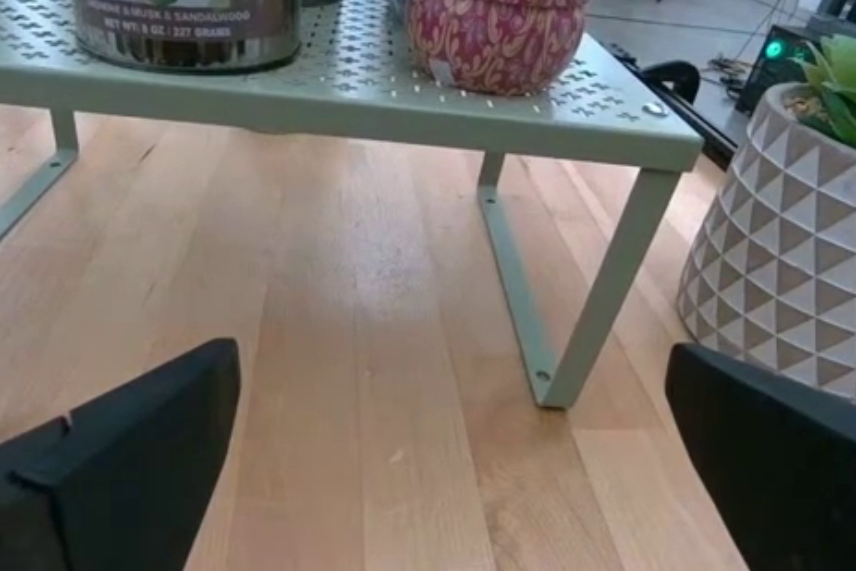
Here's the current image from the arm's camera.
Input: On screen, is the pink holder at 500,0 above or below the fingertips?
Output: Above
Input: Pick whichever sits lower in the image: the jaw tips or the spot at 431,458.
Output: The spot at 431,458
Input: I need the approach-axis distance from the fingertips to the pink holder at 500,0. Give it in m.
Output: 0.106 metres
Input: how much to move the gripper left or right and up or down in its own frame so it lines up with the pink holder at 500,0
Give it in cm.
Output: Right: 1.8 centimetres; up: 6.9 centimetres
